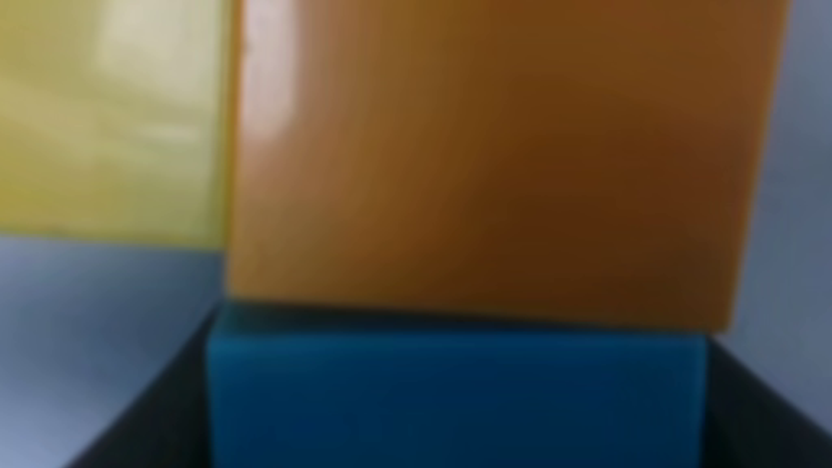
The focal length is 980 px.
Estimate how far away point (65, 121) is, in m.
0.080
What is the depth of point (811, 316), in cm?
10.3
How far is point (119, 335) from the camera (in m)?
0.117
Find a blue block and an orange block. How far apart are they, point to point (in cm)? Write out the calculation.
Blue block: at (316, 395), depth ≈ 8.3 cm
Orange block: at (514, 18), depth ≈ 7.7 cm
Offset across the image ≈ 3.5 cm
Depth offset = 8.3 - 7.7 = 0.6 cm
Total distance = sqrt(offset across the image^2 + depth offset^2) = sqrt(3.5^2 + 0.6^2) = 3.6 cm
